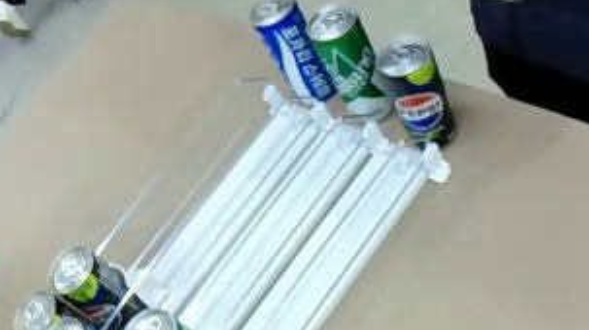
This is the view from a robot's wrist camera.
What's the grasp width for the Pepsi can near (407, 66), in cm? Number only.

4.5

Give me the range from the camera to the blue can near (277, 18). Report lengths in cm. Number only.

68.1

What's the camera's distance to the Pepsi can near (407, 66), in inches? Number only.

24.0

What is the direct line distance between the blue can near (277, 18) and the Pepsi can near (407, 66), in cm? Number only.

16.2

